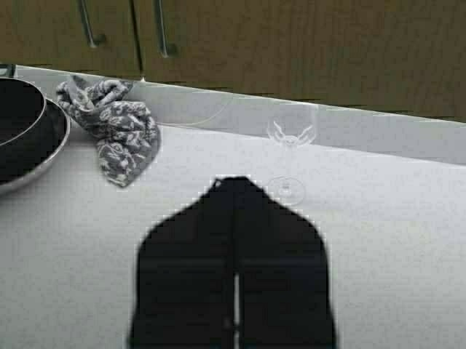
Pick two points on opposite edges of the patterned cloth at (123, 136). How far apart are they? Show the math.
Physical size ≈ 17.9 cm
Endpoints: (88, 82), (144, 168)
Size in the image = √((144 - 88)² + (168 - 82)²) = 103 px
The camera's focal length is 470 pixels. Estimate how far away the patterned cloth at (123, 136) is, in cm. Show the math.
Depth = focal length × physical size / size in the image = 470 × 17.9 / 103 = 81.7 cm
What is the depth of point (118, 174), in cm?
80.0
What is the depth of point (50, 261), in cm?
67.4
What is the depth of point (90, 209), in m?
0.748
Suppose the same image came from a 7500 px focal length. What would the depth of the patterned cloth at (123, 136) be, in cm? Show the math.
Depth = focal length × physical size / size in the image = 7500 × 17.9 / 103 = 1303.4 cm
